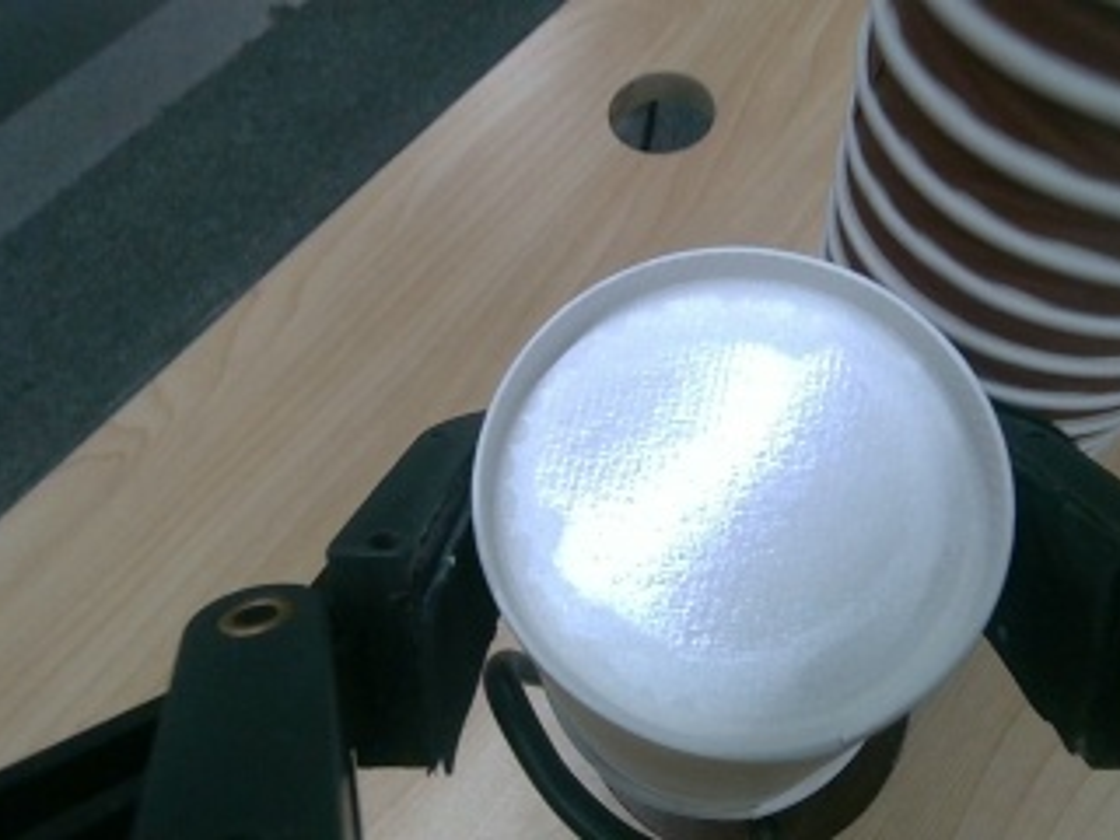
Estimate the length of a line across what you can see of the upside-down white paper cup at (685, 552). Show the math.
Real size ≈ 5.5 cm
Opposite edges: (546, 673), (941, 332)
Size in pixels = √((941 - 546)² + (673 - 332)²) = 522 px
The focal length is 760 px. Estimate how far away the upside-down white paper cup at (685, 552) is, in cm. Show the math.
Depth = focal length · real size / size in pixels = 760 · 5.5 / 522 = 8.0 cm
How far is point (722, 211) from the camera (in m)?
0.324
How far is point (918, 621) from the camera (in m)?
0.072
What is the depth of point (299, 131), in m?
1.102
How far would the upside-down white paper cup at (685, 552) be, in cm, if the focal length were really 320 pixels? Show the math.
Depth = focal length · real size / size in pixels = 320 · 5.5 / 522 = 3.4 cm
